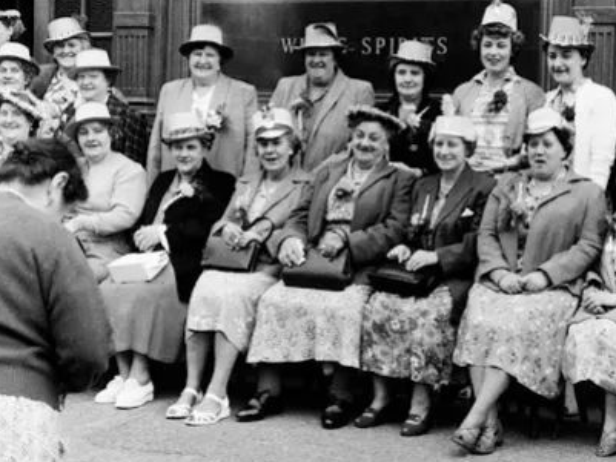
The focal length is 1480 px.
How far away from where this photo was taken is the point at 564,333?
7.41m

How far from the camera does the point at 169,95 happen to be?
9476 mm

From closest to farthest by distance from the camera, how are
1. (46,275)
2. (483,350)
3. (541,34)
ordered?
(46,275) < (483,350) < (541,34)

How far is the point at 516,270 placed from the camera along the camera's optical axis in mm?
7790

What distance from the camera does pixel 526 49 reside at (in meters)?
9.44

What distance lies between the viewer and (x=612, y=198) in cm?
819

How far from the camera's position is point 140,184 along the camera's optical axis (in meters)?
9.13

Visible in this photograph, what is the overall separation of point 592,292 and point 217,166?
294 centimetres

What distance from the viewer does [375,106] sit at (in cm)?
891

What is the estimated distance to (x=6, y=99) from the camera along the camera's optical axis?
29.3 ft

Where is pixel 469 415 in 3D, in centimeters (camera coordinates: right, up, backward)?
(81, -92, -739)

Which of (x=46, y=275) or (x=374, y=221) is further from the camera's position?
(x=374, y=221)

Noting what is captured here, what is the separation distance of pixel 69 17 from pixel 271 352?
11.5 ft

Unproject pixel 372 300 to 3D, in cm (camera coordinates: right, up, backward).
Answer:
(35, -37, -798)

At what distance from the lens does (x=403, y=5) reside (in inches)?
385

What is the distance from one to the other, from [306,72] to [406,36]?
721mm

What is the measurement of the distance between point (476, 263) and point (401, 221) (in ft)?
1.69

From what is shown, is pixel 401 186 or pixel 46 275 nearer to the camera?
pixel 46 275

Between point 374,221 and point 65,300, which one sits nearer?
point 65,300

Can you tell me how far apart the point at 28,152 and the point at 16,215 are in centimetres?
26

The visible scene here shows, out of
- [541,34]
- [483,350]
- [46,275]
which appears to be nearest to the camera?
[46,275]

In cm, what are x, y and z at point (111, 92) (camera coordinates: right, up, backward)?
(-130, 91, -977)

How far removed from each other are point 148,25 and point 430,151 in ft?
9.56
